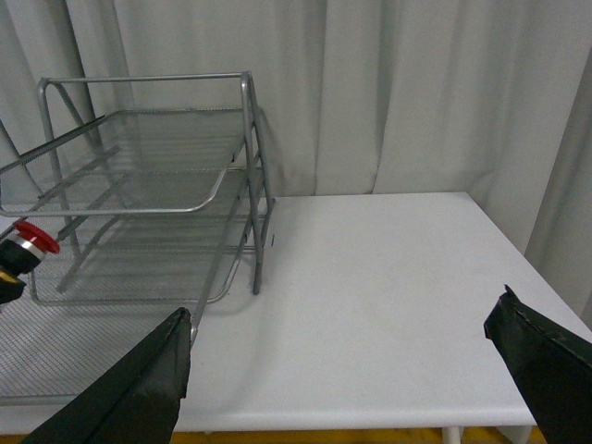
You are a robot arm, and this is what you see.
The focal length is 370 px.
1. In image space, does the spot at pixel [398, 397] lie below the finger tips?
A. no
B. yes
B
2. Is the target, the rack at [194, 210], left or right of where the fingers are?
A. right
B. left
B
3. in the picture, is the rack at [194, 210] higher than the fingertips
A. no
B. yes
B
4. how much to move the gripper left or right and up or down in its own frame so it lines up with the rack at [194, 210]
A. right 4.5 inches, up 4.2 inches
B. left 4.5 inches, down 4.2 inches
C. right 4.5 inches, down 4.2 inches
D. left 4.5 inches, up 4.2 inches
B
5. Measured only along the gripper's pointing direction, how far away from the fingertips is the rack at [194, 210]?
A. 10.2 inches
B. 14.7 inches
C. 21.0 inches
A
